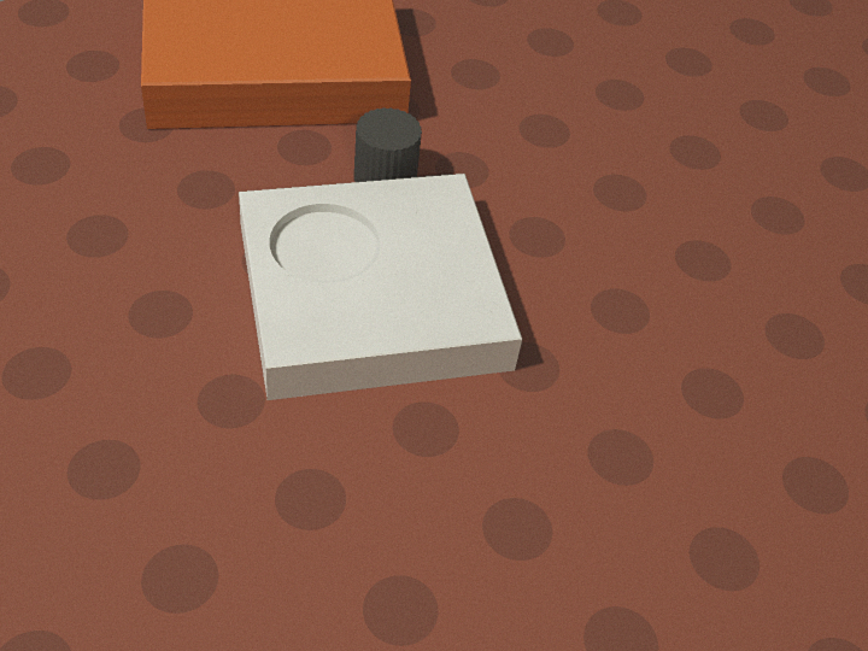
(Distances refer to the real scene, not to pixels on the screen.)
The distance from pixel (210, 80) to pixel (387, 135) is 6.9 cm.
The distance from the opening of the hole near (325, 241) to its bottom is 0.4 cm.
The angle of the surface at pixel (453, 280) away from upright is 90 degrees.
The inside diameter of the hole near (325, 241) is 3.6 cm.
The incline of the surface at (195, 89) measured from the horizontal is 87 degrees.
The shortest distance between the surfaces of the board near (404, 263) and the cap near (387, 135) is 0.6 cm.
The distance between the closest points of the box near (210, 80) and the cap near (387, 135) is 1.9 cm.
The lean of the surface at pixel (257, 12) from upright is 90 degrees.
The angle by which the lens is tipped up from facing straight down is 41 degrees.
